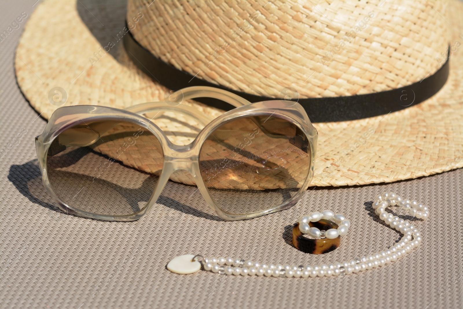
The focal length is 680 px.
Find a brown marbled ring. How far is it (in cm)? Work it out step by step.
Position in the image: (316, 243)
Edges: (292, 240), (340, 237)
Size in the image = √((340 - 292)² + (240 - 237)²) = 48 px
True size ≈ 2.3 cm
Depth = focal length · true size / size in the image = 680 · 2.3 / 48 = 32.6 cm
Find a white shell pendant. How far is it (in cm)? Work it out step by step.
Position in the image: (184, 265)
Edges: (167, 265), (200, 264)
Size in the image = √((200 - 167)² + (265 - 264)²) = 33 px
True size ≈ 1.6 cm
Depth = focal length · true size / size in the image = 680 · 1.6 / 33 = 33.0 cm
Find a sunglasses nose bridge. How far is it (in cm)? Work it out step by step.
Position in the image: (180, 163)
Edges: (164, 162), (196, 160)
Size in the image = √((196 - 164)² + (162 - 160)²) = 32 px
True size ≈ 1.6 cm
Depth = focal length · true size / size in the image = 680 · 1.6 / 32 = 34.0 cm
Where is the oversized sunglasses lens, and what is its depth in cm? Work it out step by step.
Position in the image: (105, 167)
Edges: (47, 168), (162, 166)
Size in the image = √((162 - 47)² + (168 - 166)²) = 115 px
True size ≈ 6.0 cm
Depth = focal length · true size / size in the image = 680 · 6.0 / 115 = 35.5 cm
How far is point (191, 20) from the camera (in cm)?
38.9
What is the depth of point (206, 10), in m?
0.382
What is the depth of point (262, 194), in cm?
35.6
